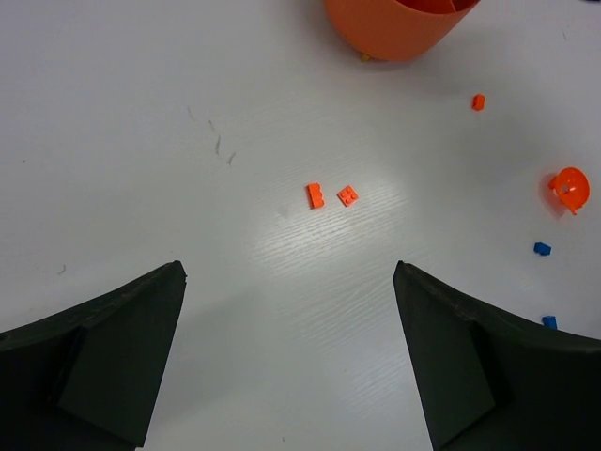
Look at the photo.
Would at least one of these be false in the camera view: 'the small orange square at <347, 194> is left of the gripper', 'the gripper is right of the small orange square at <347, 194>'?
Yes.
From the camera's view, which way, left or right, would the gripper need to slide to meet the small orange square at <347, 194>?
Right.
